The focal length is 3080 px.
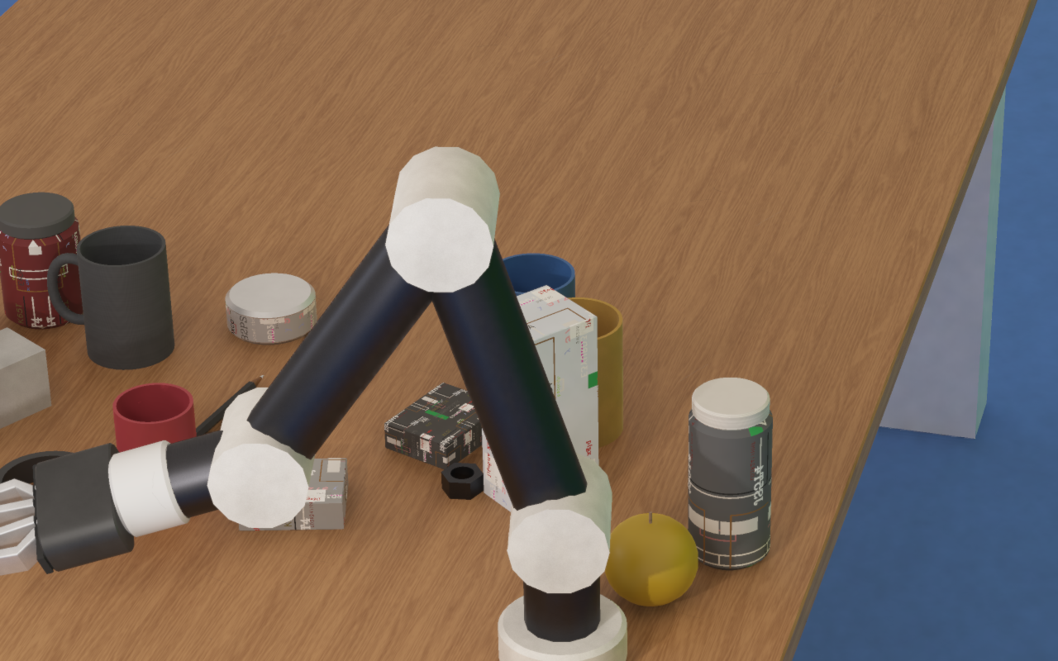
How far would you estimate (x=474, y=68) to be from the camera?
341.3 cm

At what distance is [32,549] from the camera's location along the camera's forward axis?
93.77 inches

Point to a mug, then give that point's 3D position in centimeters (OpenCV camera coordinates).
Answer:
(121, 297), at (-37.2, -3.1, 280.8)

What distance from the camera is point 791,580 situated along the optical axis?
2522mm

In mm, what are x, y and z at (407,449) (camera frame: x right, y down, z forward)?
(-106, 105, 2698)

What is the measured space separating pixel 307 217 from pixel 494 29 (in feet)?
1.630

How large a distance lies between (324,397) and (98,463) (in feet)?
0.673

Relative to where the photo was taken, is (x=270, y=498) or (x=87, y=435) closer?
(x=270, y=498)

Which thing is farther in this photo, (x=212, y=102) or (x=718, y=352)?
(x=212, y=102)

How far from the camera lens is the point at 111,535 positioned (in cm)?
235.9

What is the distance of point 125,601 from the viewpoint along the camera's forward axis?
8.249 feet

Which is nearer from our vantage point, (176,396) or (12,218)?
(176,396)

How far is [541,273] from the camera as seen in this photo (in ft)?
9.246

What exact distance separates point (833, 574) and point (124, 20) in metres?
1.200

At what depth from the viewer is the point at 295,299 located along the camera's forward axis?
2.884m

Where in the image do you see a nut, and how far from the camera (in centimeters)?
(462, 481), 263.3 centimeters

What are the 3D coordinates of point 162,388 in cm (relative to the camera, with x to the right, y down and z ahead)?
(-31.4, 5.0, 263.1)

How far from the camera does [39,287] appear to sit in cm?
288.7

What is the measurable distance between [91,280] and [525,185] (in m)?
0.539
